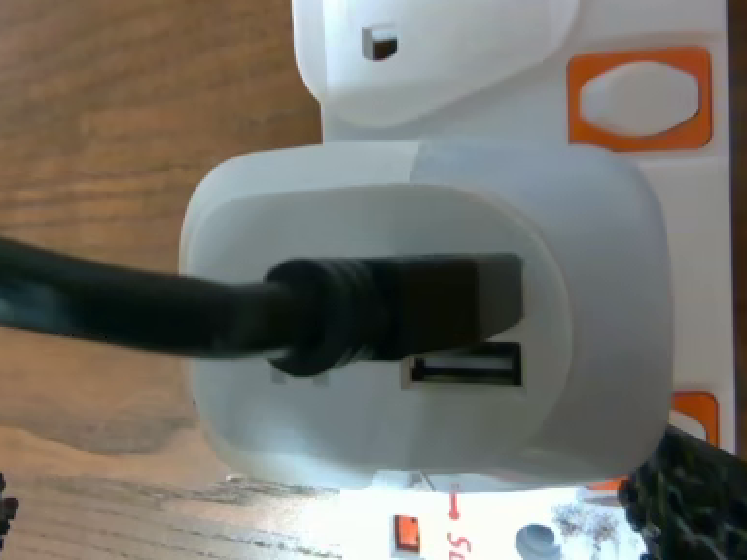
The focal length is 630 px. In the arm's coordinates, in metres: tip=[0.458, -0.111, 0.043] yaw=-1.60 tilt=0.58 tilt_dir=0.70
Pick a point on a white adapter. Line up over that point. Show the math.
White adapter: pixel (430, 411)
Spot straight below the gripper: (286, 500)
Offset right in the image ≈ 0.023 m
Offset up in the image ≈ 0.018 m
Image right, in the arm's axes = (cos(yaw), sin(yaw)) = (cos(-1.60), sin(-1.60)) = (-0.029, -1.000)
Image up, in the arm's axes = (-sin(yaw), cos(yaw)) = (1.000, -0.029)
Move = offset right × image right + offset up × image up = 0.023 × (-0.029, -1.000) + 0.018 × (1.000, -0.029) = (0.017, -0.024) m
New position = tip + move = (0.458, -0.111) + (0.017, -0.024) = (0.475, -0.135) m
Length of the move = √(0.017² + (-0.024)²) = 0.029 m
Already lined up (within 0.02 m)? 0.029 ≥ 0.02, so no
